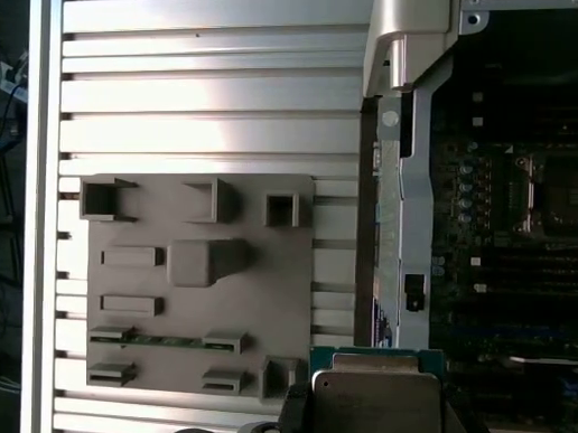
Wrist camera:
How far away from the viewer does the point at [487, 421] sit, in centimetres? About 36.7 cm
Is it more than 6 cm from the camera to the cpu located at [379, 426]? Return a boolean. True
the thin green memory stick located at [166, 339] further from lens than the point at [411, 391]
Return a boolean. True
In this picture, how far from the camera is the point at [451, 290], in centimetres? About 37.8 cm
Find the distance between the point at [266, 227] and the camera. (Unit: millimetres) About 410 mm
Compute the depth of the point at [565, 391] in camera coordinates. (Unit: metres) About 0.359 m
